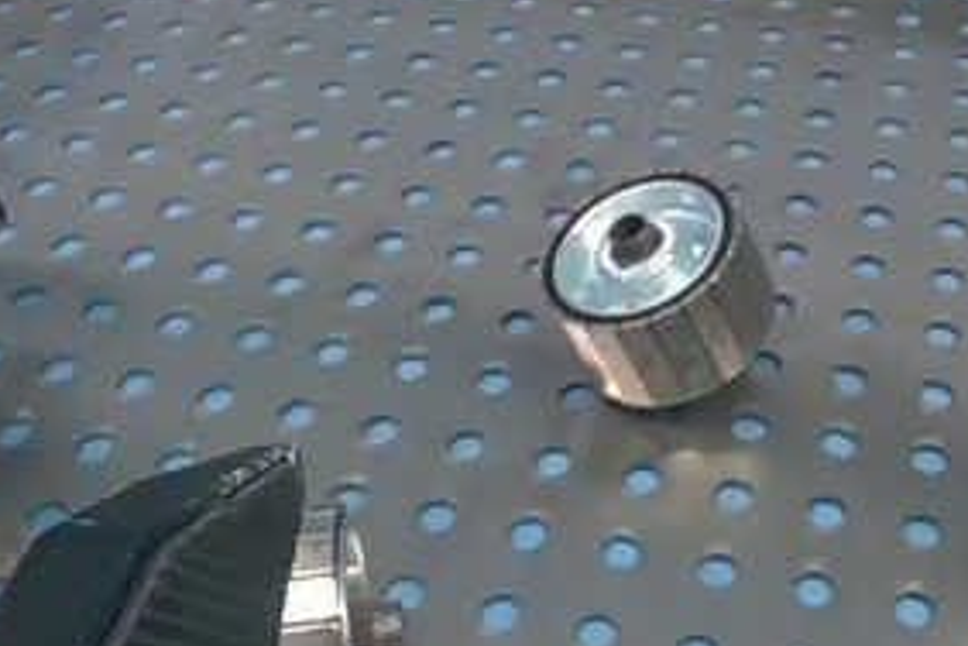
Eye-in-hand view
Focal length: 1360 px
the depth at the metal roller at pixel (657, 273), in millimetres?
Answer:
226 mm
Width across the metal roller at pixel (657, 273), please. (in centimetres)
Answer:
3.3 cm
